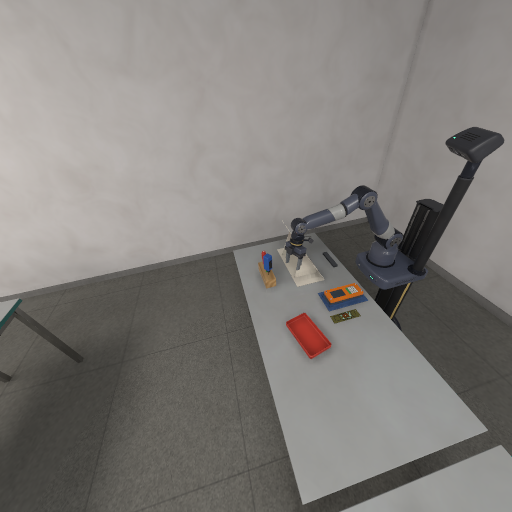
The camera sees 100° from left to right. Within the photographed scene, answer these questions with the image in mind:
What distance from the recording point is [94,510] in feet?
4.192

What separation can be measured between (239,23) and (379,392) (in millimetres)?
2724

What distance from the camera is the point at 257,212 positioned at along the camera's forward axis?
285.3 cm

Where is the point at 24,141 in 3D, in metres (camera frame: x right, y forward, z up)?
(-2.042, 1.869, 1.010)

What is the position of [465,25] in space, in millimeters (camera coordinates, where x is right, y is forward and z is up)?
(1733, 1754, 1907)

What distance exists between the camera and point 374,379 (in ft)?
3.048

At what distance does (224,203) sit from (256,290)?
160.4 centimetres

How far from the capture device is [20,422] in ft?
5.488

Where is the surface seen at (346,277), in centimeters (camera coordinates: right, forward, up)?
(60.0, 140.4, -14.2)

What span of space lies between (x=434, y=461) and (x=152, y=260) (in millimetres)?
3218

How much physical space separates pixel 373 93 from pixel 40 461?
14.222ft

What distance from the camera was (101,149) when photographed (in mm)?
2036

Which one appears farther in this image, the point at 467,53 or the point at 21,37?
the point at 467,53

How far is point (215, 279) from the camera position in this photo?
8.913ft

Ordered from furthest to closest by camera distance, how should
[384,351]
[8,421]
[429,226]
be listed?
[8,421] → [429,226] → [384,351]

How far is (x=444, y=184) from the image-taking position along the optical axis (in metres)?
2.184

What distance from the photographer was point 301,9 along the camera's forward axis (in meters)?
1.794

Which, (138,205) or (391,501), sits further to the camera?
(138,205)

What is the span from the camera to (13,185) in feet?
6.685

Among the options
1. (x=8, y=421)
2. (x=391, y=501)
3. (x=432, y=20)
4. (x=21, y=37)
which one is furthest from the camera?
(x=432, y=20)

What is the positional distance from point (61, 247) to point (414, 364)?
3.436 m

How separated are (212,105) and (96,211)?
168.7 cm

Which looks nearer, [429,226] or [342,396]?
[342,396]
